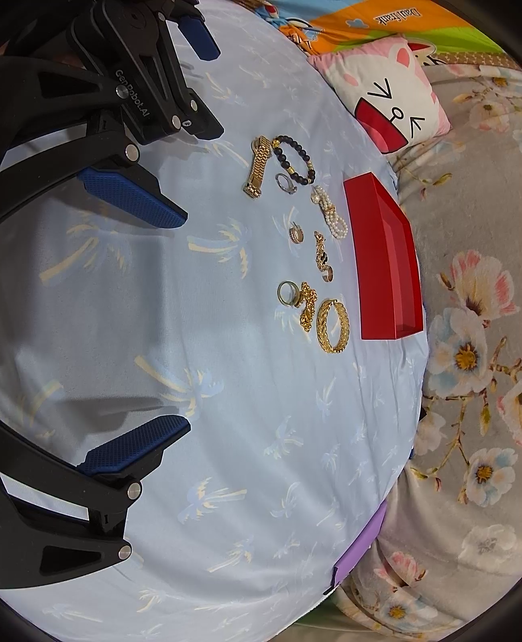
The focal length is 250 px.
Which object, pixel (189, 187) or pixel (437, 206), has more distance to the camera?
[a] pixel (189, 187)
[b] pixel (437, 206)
b
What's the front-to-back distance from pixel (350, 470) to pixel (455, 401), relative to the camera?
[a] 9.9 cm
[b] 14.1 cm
b
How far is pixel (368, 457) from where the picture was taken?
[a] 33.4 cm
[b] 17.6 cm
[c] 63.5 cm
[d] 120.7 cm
a
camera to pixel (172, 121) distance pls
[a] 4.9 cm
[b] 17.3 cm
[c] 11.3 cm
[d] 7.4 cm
d
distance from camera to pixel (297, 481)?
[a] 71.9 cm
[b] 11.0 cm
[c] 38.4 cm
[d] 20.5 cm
d
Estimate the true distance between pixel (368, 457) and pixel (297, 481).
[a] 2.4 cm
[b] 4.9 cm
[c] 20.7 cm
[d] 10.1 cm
c
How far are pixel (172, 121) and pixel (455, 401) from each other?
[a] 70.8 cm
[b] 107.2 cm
a
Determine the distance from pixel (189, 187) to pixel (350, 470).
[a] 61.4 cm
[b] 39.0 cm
b
